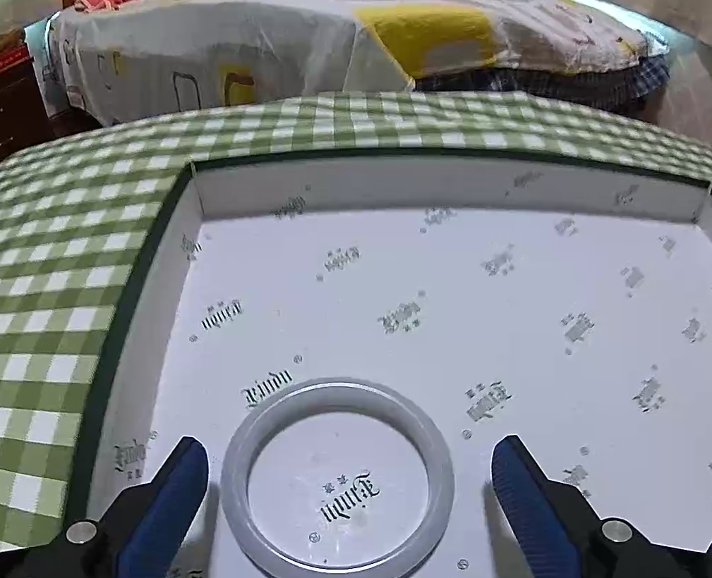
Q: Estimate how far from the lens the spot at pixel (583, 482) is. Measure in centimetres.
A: ~12.1 cm
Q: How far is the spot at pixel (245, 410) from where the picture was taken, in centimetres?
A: ~14.2 cm
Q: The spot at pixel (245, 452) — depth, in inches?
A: ~4.9 in
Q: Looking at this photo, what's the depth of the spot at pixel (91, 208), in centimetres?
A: ~24.3 cm
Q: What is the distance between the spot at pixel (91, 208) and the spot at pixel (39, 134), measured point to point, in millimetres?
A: ~1868 mm
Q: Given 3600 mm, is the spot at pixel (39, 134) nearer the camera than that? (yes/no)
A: Yes
